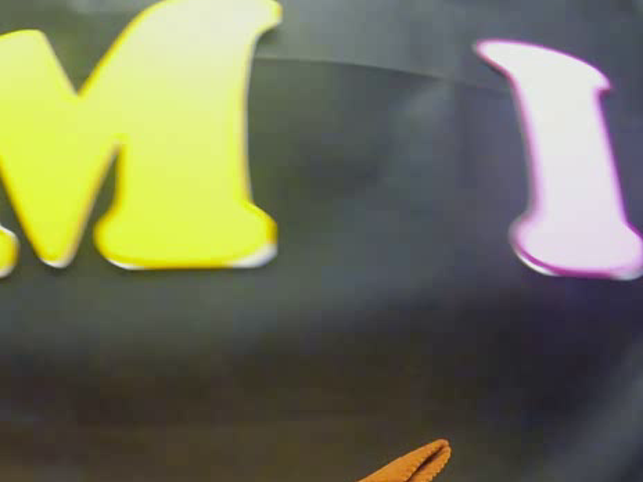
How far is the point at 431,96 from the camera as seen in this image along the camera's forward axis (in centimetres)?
40.2

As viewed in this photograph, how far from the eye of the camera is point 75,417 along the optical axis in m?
0.373

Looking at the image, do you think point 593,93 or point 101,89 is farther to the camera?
point 593,93

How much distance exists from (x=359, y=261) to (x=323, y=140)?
0.125 meters

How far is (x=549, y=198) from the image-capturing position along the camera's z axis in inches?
16.07

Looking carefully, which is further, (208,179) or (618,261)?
(618,261)

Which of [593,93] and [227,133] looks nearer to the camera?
[227,133]

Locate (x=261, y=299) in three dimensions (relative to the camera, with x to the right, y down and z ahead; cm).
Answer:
(-5.2, 5.7, 37.9)

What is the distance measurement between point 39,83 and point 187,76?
6.03 inches

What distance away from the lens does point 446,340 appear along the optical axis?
0.409 m

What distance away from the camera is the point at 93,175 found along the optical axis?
35.5 centimetres

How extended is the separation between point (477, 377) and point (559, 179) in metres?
0.253

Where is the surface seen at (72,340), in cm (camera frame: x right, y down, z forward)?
(-23.3, 9.2, 35.8)

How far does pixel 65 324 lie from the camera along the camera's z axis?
356 millimetres

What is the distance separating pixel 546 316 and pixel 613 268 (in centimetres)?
10.6

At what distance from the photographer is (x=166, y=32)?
36.6 centimetres

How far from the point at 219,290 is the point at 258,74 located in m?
0.226

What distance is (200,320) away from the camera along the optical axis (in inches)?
14.69

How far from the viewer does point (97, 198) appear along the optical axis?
0.357 meters

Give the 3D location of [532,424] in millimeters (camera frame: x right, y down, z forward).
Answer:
(264, 235, 452)

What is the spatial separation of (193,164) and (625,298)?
0.485m
